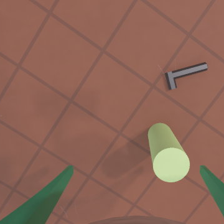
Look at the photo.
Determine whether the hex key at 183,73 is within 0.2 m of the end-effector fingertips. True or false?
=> true
